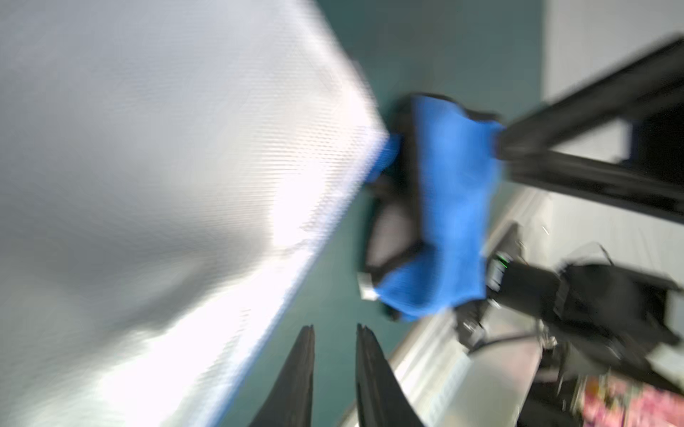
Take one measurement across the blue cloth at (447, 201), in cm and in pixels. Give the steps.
True size ≈ 14.0 cm
Edge pixels: (426, 314), (464, 113)
Size in the image = √((464 - 426)² + (314 - 113)²) = 205 px
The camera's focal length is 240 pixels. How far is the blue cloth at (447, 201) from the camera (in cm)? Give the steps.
Depth = focal length × true size / size in the image = 240 × 14.0 / 205 = 16.4 cm
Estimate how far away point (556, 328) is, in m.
0.272
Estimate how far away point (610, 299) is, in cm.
24.8
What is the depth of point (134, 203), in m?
0.088
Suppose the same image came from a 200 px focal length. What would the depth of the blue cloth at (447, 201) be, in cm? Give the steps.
Depth = focal length × true size / size in the image = 200 × 14.0 / 205 = 13.7 cm
